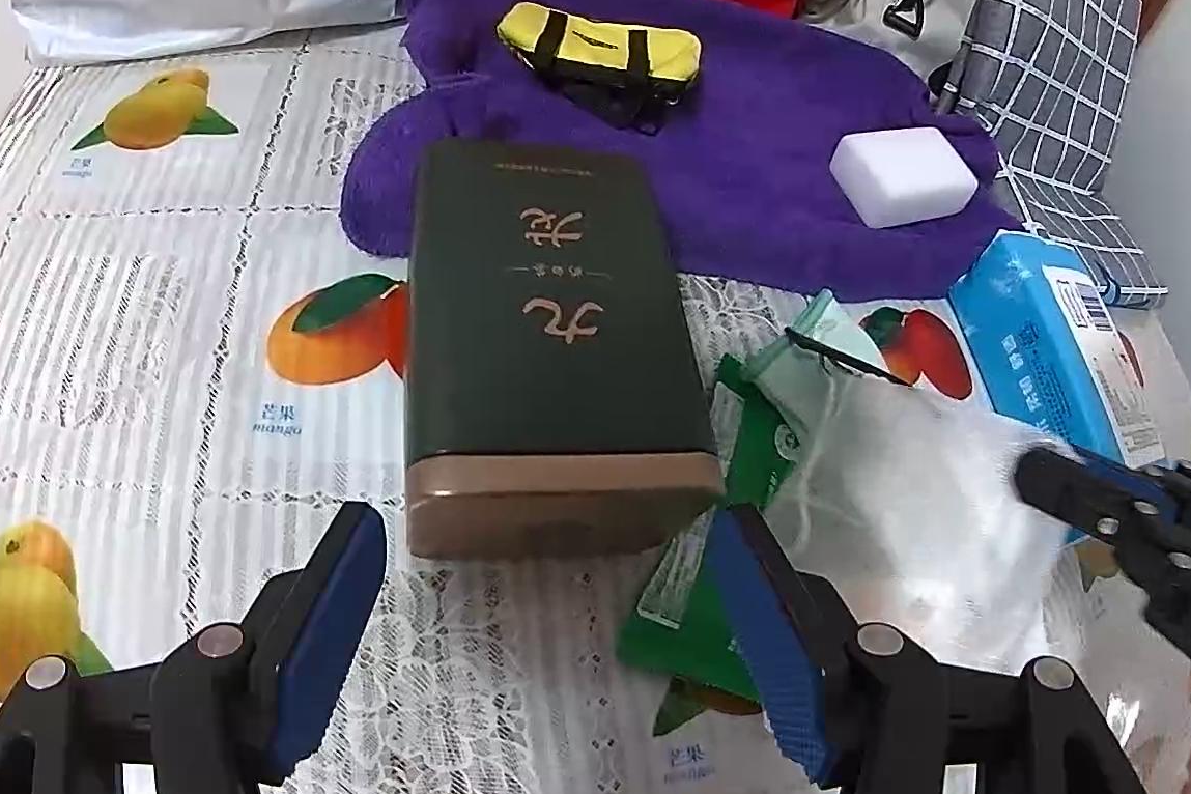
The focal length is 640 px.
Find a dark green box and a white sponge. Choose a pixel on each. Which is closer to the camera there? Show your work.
Dark green box: at (550, 347), depth: about 16.3 cm
White sponge: at (902, 176), depth: about 30.2 cm
Comparison: 16.3 < 30.2
Answer: dark green box
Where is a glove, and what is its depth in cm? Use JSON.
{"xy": [923, 503], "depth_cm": 18.5}
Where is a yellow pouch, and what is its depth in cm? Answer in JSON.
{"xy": [602, 45], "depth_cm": 32.2}
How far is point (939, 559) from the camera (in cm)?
17.9
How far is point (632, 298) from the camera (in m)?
0.18
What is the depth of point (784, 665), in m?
0.08
